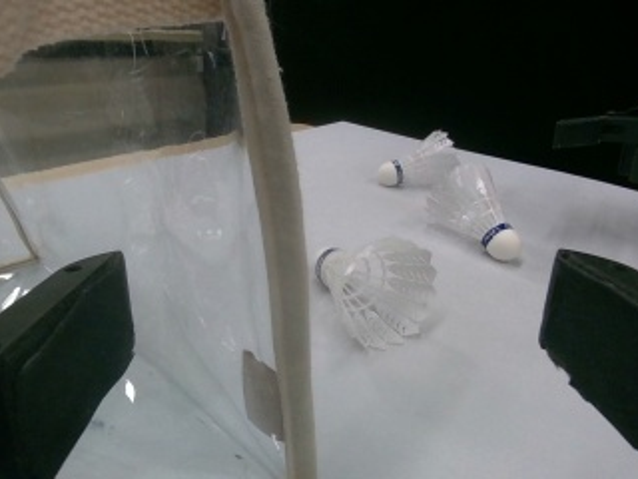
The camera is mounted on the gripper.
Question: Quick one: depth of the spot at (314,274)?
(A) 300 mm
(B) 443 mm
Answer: A

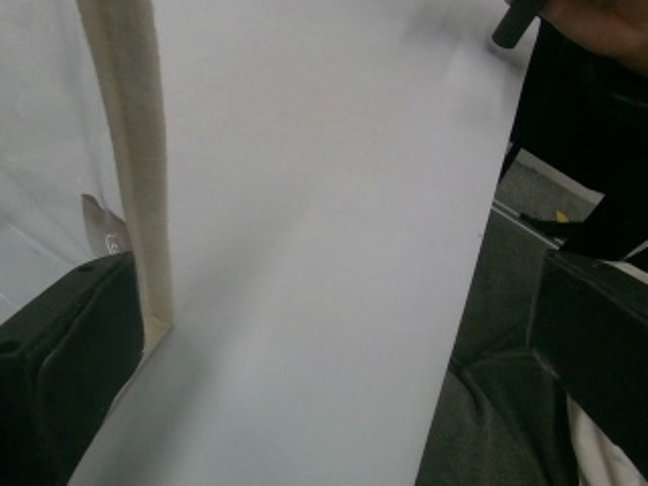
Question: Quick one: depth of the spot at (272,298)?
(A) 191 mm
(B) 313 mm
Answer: A

